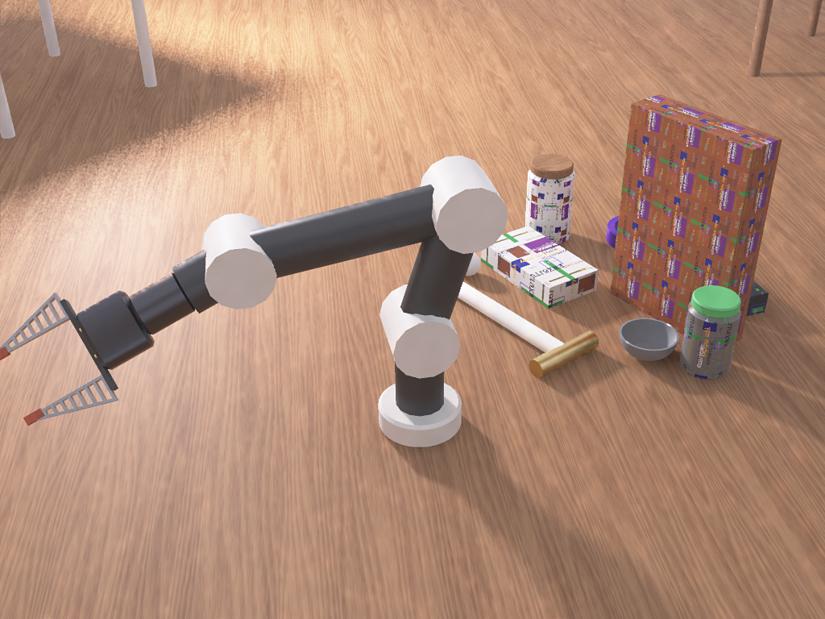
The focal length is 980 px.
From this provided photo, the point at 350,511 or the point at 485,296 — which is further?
the point at 485,296

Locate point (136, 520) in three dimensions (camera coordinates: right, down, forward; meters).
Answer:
(-0.314, 0.240, 1.119)

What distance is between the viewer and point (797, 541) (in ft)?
3.539

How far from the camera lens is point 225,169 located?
1918 mm

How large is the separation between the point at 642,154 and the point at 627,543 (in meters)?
0.558

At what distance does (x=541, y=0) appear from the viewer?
2.889m

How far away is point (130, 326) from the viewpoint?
3.644 ft

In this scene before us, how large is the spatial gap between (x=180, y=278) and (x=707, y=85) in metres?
1.572

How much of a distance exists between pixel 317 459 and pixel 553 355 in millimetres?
357

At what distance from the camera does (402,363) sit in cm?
115.0

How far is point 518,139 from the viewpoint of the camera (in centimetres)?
202.3

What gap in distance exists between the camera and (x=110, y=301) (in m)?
1.112

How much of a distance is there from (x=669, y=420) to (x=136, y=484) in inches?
26.19

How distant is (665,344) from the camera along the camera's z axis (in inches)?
54.36

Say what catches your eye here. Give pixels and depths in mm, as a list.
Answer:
- bowl (648, 338): 1398 mm
- jar (710, 332): 1281 mm

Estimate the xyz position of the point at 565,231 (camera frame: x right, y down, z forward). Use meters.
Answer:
(0.253, -0.129, 1.632)

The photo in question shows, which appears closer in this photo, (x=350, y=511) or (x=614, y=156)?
(x=350, y=511)

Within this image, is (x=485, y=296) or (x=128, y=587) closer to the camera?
(x=128, y=587)
